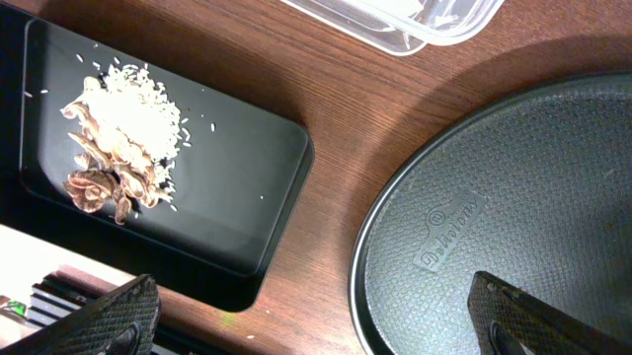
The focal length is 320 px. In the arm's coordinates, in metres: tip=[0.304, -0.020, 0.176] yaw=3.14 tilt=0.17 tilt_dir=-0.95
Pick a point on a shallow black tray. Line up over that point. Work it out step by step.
Shallow black tray: at (238, 187)
Spot straight below the gripper: (337, 149)
Gap right in the image: about -0.089 m
Gap up in the image: about -0.038 m
Image right, in the arm's axes = (cos(yaw), sin(yaw)) = (cos(3.14), sin(3.14)) = (-1.000, 0.002)
Image up, in the arm's axes = (-sin(yaw), cos(yaw)) = (-0.002, -1.000)
Move = gap right * image right + gap up * image up = -0.089 * (-1.000, 0.002) + (-0.038) * (-0.002, -1.000) = (0.089, 0.038) m
Goal = tip + move = (0.304, -0.020) + (0.089, 0.038) = (0.393, 0.018) m
Length of the move = sqrt(0.089^2 + 0.038^2) = 0.097 m
Lined up before the move (within 0.02 m)? 0.097 >= 0.02, so no
